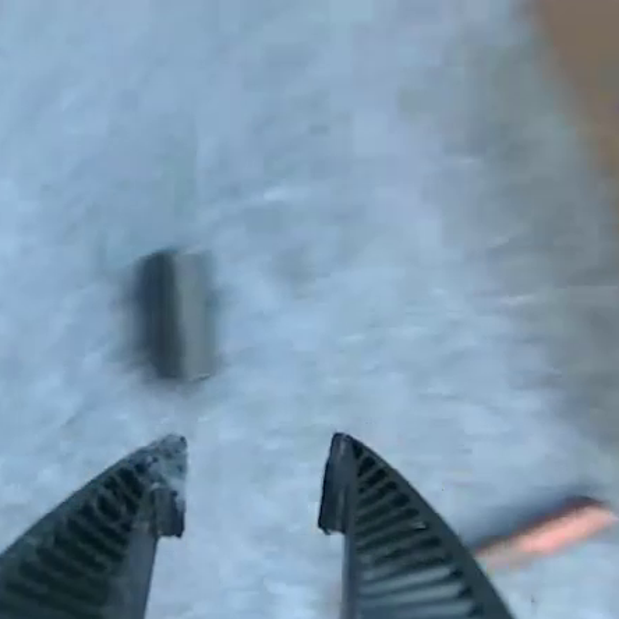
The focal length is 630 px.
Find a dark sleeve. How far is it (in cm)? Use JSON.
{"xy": [179, 312], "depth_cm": 16.0}
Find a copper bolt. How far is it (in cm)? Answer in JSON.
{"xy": [548, 531], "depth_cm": 17.0}
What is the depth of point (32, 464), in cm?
17.4
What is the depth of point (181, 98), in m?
0.177
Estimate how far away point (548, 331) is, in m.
0.177
